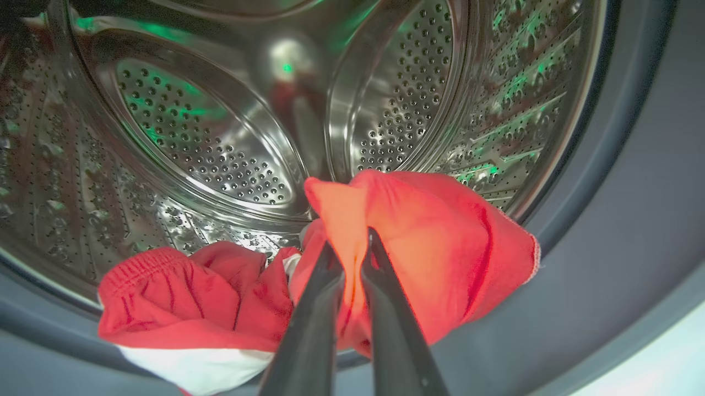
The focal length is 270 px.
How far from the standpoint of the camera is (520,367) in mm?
144

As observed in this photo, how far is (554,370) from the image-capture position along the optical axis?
0.132 metres

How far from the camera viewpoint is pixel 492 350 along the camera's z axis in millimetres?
157

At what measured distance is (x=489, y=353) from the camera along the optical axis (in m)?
0.157

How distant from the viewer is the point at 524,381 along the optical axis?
0.458ft

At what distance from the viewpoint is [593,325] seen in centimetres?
12.7

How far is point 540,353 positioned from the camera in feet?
0.460
